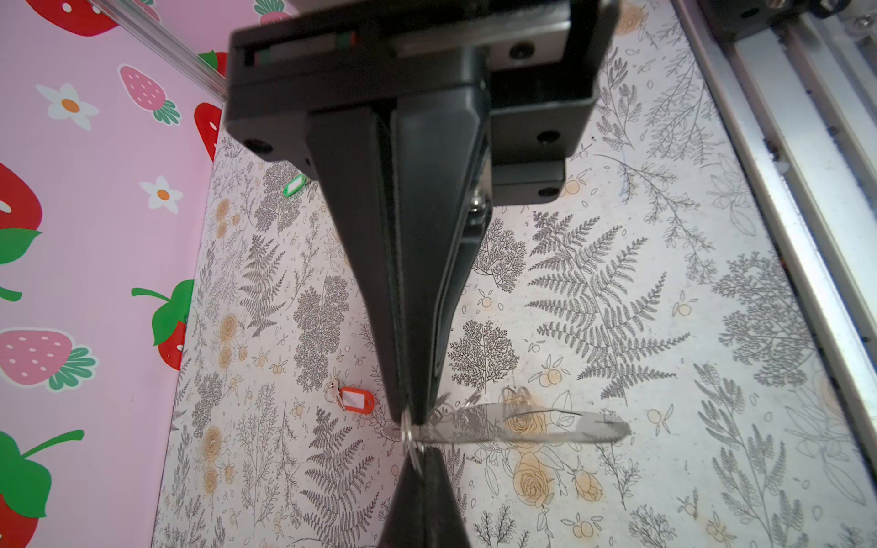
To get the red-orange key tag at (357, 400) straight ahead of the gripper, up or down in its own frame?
Move down.
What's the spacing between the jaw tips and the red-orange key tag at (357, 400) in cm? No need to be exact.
Distance is 25 cm.
